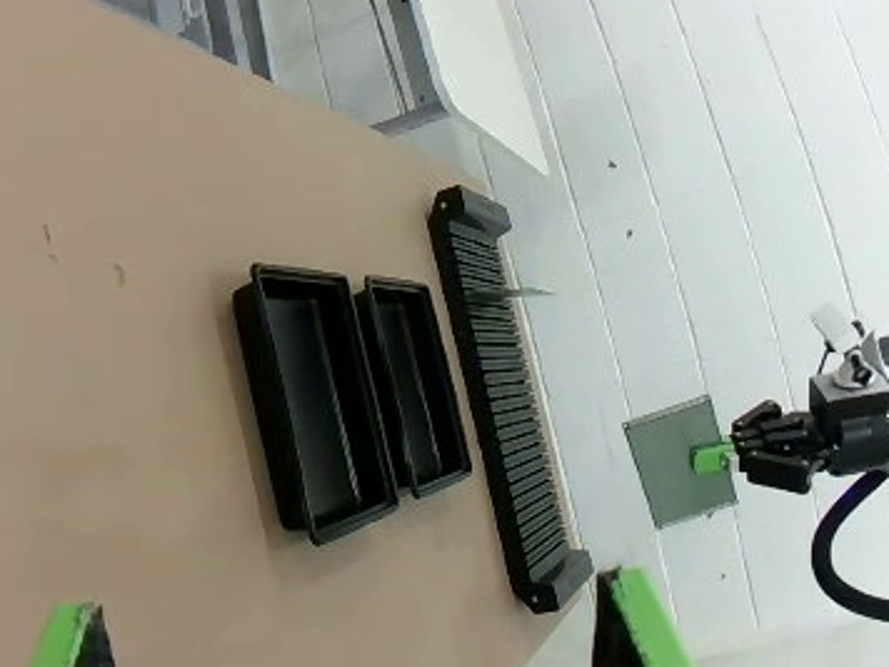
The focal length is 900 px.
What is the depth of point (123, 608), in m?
0.433
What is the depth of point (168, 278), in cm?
54.5
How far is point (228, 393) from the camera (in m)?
0.571
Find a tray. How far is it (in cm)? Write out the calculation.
Pixel: (345, 450)
Edges: (285, 269), (344, 533)
Apparent size = sqrt((344 - 285)^2 + (533 - 269)^2) = 271 px
Actual size ≈ 18.7 cm
Distance = focal length * actual size / apparent size = 900 * 18.7 / 271 = 62.1 cm
